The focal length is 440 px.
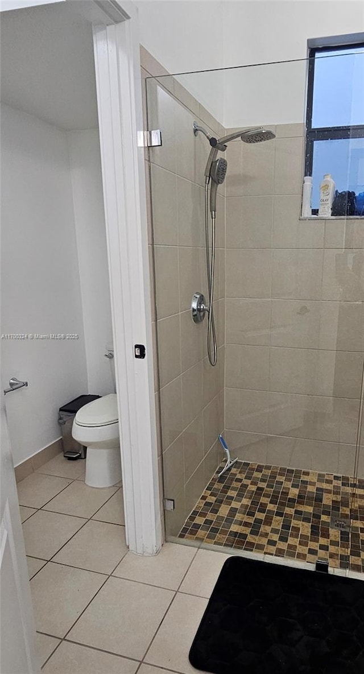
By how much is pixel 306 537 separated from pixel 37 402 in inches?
68.0

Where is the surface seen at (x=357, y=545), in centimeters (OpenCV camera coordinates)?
(79, 94, 200)

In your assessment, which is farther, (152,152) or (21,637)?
(152,152)

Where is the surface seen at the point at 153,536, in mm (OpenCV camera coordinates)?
(-126, 875, 1949)

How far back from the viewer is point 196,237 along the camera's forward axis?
2.20 m

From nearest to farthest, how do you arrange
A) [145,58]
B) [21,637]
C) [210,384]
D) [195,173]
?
[21,637] → [145,58] → [195,173] → [210,384]

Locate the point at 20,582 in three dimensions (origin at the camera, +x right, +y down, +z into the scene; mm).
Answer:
(-415, 633, 1146)

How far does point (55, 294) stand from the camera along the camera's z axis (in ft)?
9.53

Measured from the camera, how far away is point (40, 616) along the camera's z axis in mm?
1676

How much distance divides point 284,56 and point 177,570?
8.83 ft

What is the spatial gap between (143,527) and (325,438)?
47.9 inches

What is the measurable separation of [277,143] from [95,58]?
3.79 feet

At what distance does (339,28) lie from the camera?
7.75 ft

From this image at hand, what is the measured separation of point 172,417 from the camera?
204 centimetres

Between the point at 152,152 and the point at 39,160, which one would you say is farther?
the point at 39,160

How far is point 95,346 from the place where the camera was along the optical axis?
3215 mm

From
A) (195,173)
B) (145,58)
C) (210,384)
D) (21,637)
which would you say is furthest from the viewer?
(210,384)

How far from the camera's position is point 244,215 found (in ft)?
8.18

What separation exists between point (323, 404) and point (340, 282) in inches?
27.5

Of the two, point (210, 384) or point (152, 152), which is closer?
point (152, 152)

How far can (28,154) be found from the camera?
8.58ft

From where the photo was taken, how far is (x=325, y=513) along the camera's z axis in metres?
2.22

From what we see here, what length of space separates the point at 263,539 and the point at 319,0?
2.76m
